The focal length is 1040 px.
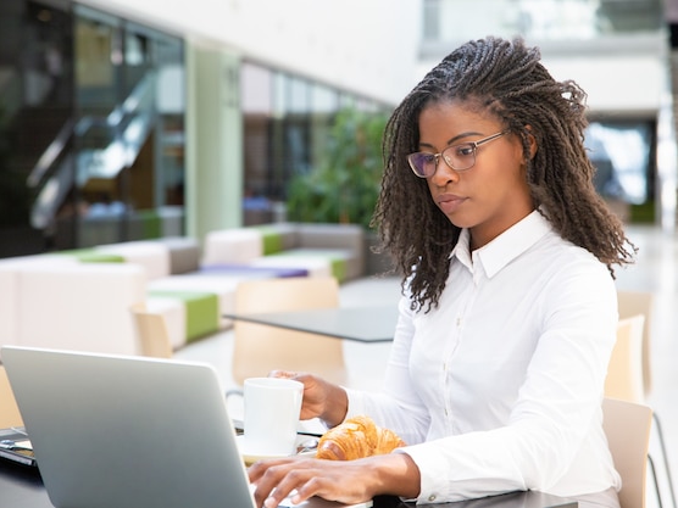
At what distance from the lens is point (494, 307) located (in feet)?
5.41

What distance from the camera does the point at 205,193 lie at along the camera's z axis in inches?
559

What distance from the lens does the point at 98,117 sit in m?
11.6

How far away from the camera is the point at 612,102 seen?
23.3 metres

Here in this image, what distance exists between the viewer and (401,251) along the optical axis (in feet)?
6.08

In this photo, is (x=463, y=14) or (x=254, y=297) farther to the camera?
(x=463, y=14)

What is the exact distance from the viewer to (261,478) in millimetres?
1235

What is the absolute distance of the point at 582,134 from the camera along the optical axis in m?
1.69

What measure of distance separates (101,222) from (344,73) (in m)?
7.47

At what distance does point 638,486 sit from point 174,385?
41.6 inches

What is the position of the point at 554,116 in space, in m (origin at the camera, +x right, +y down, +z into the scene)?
(0.34, -0.22, 1.62)

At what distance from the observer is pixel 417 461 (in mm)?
1313

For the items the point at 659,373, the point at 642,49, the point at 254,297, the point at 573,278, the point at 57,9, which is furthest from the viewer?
the point at 642,49

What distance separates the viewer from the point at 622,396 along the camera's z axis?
10.1 ft

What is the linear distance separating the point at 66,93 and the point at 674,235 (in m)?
13.9

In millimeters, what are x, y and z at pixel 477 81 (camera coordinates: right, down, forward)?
(213, -267, 1598)

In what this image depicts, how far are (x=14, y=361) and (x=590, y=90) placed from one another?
23582mm

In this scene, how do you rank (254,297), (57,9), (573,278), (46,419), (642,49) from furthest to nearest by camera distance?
1. (642,49)
2. (57,9)
3. (254,297)
4. (573,278)
5. (46,419)

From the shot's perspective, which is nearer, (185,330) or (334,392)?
(334,392)

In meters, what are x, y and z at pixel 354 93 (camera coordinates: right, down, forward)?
(0.29, -3.07, 19.80)

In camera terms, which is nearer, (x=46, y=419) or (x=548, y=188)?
(x=46, y=419)

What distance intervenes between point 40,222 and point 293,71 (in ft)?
20.8

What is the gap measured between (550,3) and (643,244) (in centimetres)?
707
